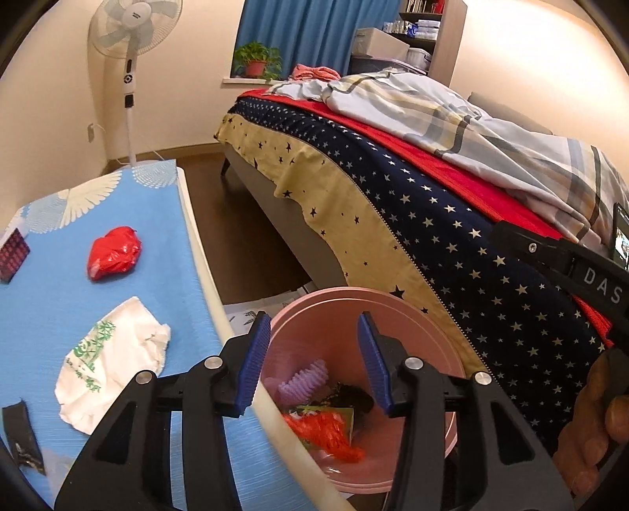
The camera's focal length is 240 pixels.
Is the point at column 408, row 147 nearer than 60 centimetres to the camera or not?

yes

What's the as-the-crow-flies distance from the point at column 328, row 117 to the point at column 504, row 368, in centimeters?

49.5

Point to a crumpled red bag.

column 113, row 251

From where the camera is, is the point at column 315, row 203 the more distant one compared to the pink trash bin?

yes

